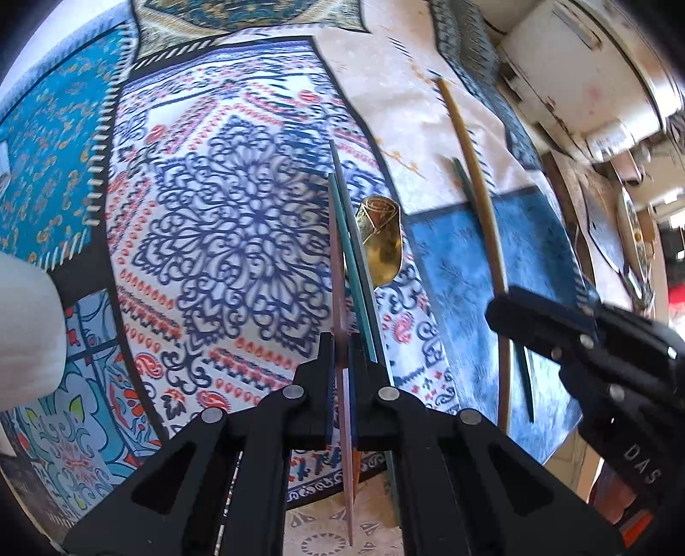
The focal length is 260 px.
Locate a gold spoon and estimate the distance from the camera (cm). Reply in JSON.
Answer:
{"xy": [381, 244], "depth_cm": 13.2}

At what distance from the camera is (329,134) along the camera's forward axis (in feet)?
0.491

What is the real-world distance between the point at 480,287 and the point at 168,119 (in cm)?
24.3

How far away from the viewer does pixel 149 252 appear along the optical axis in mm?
112

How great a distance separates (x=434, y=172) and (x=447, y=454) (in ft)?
0.561

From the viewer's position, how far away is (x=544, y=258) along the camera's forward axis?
19.8 centimetres

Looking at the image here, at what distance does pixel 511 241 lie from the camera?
0.183 metres

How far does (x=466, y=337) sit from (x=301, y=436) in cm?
12.9

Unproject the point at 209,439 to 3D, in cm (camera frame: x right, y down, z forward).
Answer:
(-3.6, 4.5, 5.5)

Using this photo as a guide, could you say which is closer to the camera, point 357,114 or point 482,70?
point 357,114

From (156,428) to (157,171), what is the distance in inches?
5.71

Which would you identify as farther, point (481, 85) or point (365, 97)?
point (481, 85)

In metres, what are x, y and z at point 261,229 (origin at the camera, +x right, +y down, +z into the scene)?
(-0.042, -0.024, 0.132)

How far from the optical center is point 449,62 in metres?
0.222

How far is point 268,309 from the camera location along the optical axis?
0.413 feet

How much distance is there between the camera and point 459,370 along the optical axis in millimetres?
151

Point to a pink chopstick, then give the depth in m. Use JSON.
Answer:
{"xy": [338, 265], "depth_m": 0.124}

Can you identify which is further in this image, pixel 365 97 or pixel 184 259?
pixel 365 97

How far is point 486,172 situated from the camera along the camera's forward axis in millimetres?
189
